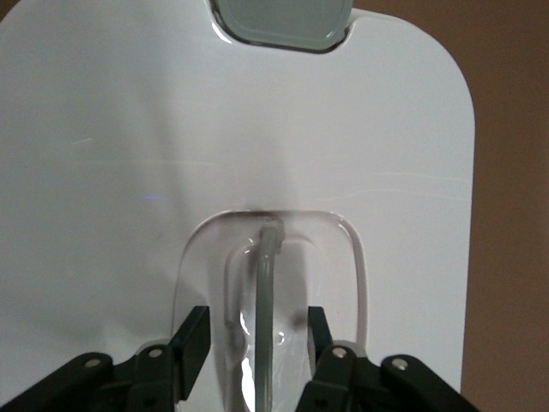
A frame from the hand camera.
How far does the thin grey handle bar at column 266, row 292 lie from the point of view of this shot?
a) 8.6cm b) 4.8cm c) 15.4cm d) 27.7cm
c
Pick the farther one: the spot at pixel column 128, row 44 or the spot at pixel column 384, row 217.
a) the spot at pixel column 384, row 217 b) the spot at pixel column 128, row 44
a
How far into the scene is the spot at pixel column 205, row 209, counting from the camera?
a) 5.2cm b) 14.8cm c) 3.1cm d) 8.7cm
b
